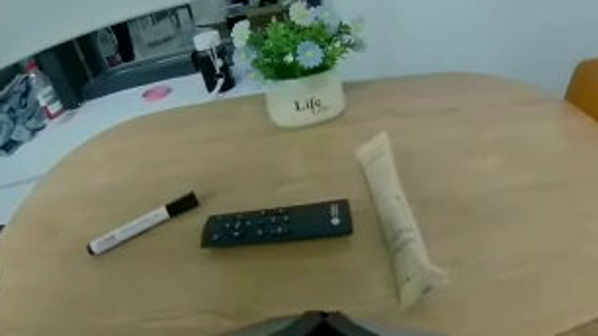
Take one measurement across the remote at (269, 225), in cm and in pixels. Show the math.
Real span ~ 15.0 cm
Opposite edges: (202, 233), (350, 217)
Span in the image = sqrt((350 - 202)**2 + (233 - 217)**2) = 149 px
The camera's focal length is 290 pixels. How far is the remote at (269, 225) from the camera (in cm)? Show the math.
Depth = focal length * real span / span in the image = 290 * 15.0 / 149 = 29.2 cm
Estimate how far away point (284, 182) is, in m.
0.357
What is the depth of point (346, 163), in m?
0.372
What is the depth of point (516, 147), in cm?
36.2
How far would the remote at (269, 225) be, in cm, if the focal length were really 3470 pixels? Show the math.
Depth = focal length * real span / span in the image = 3470 * 15.0 / 149 = 349.3 cm
